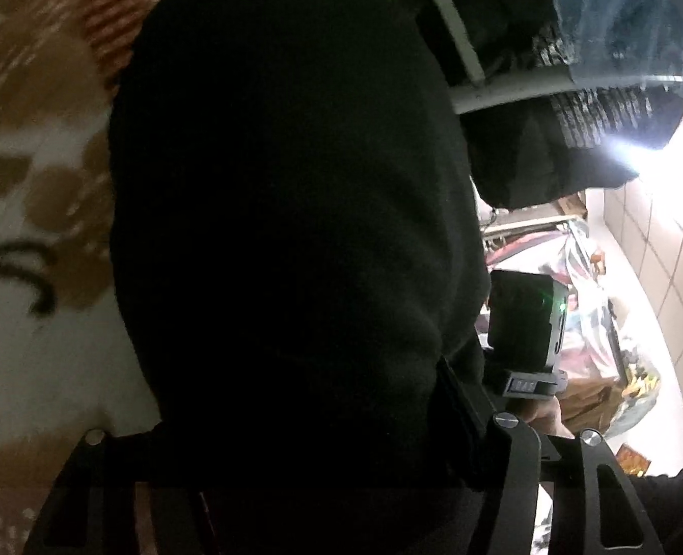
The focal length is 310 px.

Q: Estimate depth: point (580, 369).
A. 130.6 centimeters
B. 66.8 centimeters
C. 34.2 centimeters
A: A.
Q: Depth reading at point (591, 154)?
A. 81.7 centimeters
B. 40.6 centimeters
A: B.
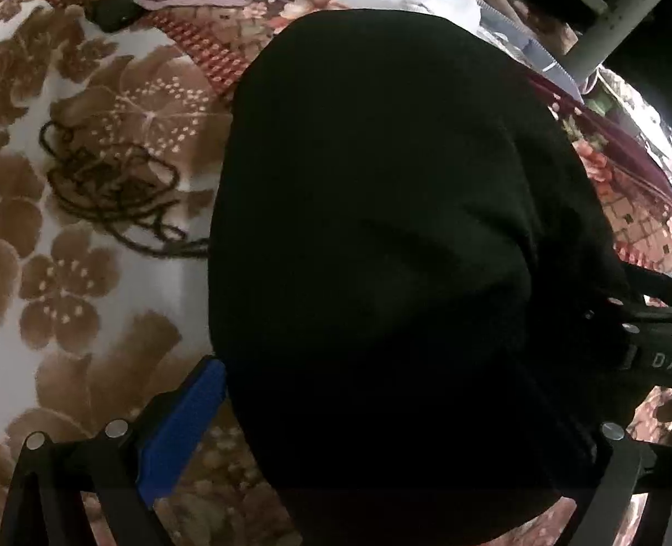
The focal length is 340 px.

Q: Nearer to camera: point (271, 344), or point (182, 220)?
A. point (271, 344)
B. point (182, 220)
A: A.
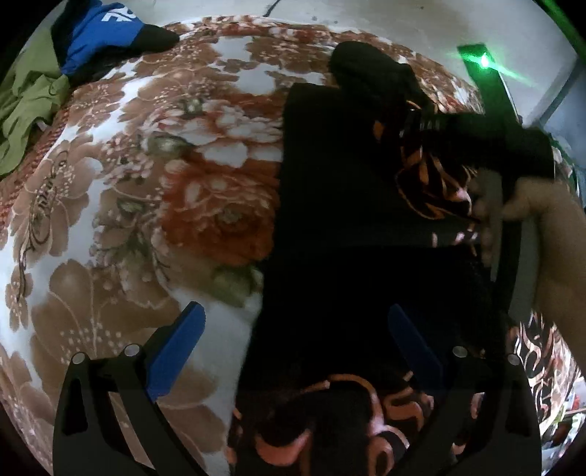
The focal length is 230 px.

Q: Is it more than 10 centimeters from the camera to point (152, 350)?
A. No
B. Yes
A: A.
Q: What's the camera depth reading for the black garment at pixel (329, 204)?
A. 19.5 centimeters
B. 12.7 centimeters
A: A.
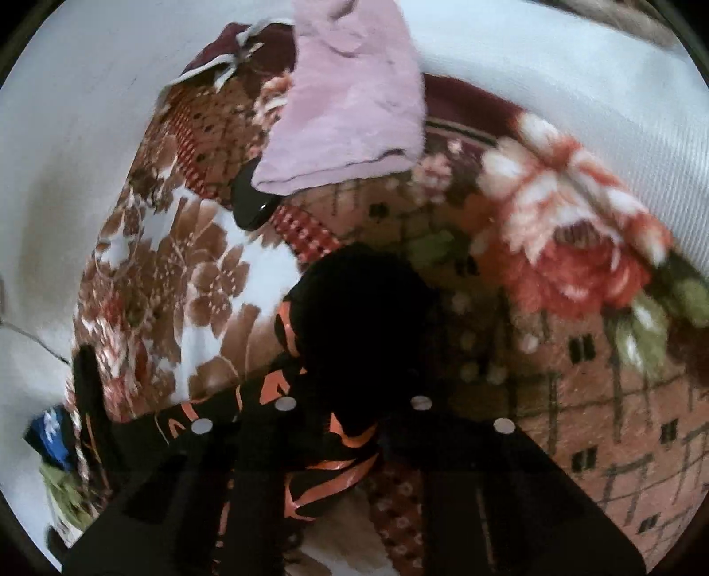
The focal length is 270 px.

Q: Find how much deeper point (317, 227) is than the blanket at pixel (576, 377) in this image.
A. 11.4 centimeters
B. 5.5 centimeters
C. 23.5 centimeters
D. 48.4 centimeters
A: A.
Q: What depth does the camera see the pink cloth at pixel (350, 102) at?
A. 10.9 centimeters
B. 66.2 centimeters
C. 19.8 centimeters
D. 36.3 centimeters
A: C.
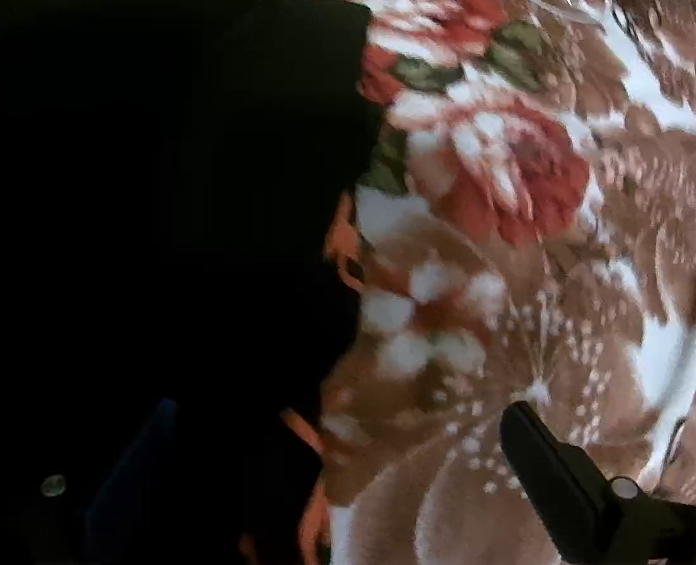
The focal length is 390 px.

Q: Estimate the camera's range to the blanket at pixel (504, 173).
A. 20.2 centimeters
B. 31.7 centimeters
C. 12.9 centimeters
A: A.
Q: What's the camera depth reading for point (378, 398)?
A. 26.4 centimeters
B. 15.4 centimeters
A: B.
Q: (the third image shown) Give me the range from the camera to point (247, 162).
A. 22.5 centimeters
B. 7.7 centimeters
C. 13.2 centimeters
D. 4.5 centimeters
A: A.
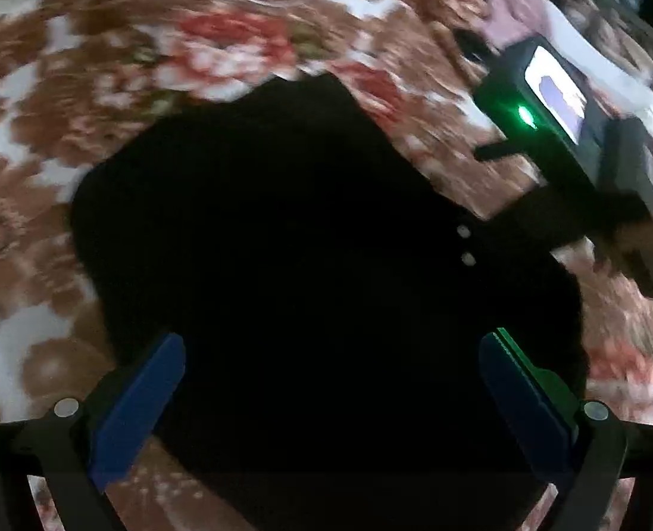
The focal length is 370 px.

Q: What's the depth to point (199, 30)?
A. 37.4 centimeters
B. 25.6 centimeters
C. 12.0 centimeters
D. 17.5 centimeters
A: A.
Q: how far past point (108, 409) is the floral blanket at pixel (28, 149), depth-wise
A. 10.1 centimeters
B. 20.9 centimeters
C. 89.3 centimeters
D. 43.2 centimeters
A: B.
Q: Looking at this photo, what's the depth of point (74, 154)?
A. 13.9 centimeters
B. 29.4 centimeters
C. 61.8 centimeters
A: B.
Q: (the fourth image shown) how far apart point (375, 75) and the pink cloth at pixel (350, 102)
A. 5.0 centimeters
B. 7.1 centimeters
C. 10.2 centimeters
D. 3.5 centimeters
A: D.
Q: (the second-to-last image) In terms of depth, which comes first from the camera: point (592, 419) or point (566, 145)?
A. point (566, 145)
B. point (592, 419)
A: B.
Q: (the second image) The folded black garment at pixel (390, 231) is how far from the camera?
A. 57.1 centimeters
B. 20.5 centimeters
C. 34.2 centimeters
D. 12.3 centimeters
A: D.
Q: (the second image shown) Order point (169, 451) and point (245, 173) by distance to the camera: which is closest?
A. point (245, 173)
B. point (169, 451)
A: B.
